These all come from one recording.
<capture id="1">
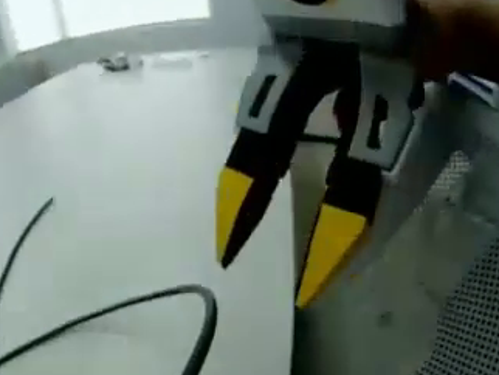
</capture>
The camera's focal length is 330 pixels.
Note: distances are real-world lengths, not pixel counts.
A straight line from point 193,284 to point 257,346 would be 3.9 inches long.
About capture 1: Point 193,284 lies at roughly 12.9 inches from the camera.
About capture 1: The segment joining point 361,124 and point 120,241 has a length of 13.3 inches.
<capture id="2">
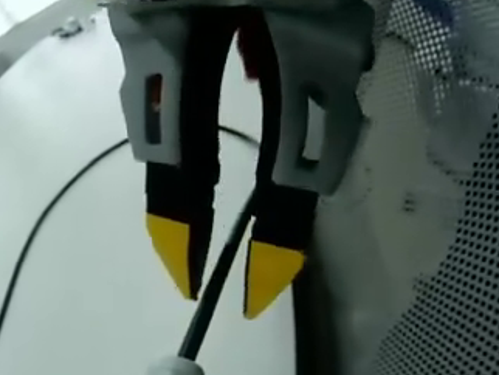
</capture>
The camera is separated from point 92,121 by 19.6 inches.
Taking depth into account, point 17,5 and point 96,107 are 101.5 inches apart.
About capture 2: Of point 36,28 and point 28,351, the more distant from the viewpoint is point 36,28.
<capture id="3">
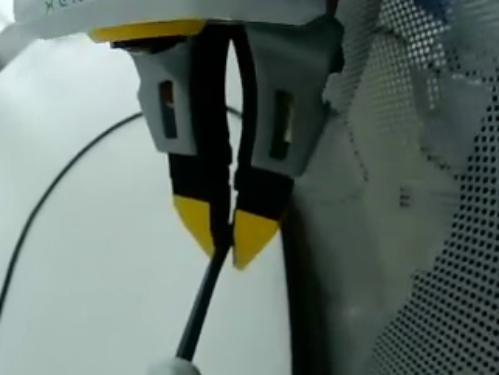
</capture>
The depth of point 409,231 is 9.4 inches.
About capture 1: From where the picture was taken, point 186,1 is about 91.2 inches away.
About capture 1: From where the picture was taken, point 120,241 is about 15.1 inches away.
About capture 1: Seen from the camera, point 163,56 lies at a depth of 66.0 inches.
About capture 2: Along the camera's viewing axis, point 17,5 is 77.9 inches out.
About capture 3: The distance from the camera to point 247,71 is 4.8 inches.
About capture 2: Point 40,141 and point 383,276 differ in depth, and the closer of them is point 383,276.
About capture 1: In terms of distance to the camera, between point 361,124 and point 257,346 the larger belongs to point 257,346.
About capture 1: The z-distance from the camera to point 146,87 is 42.1 inches.
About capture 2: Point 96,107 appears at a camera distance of 21.1 inches.
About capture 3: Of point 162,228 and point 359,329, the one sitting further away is point 162,228.
